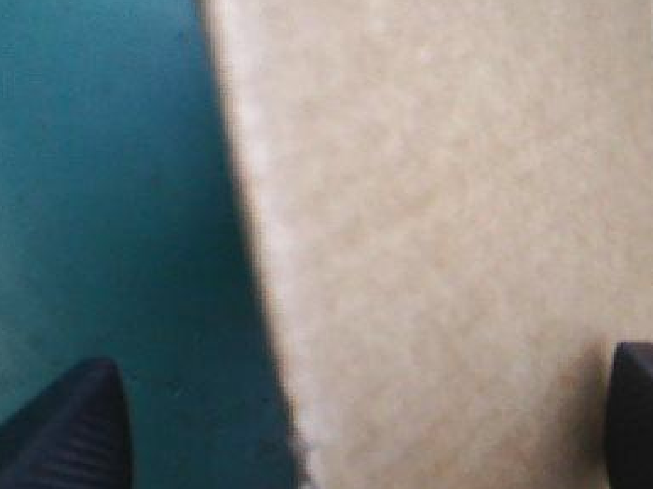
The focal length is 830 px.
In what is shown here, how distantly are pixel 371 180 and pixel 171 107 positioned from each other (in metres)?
0.109

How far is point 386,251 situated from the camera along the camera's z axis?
84mm

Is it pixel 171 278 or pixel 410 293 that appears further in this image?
pixel 171 278

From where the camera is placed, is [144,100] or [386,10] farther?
[144,100]

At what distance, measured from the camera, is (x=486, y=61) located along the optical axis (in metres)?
0.101

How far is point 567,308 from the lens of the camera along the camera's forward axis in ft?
0.397

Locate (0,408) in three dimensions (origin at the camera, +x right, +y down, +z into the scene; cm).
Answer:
(-7.3, 3.6, 19.5)

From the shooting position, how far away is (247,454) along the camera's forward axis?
0.200 meters

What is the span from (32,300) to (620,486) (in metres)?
0.130

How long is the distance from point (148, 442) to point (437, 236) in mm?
127

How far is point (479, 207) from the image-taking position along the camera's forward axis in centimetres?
10.0

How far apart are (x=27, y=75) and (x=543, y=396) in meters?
0.126

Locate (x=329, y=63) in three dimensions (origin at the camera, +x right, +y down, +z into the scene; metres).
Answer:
(0.000, -0.017, 0.076)

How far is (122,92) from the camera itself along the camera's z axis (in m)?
0.180

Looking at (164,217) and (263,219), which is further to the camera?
(164,217)

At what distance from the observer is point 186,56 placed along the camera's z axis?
0.588 ft

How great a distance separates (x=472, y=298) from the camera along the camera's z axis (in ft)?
0.323

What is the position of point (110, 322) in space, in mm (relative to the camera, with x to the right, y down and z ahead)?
(-48, 17, 191)

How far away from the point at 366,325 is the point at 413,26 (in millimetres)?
32

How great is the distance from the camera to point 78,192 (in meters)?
0.184

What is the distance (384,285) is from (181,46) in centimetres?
11.2

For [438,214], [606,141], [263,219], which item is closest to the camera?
[263,219]

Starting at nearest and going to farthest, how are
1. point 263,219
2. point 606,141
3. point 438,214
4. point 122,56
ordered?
1. point 263,219
2. point 438,214
3. point 606,141
4. point 122,56
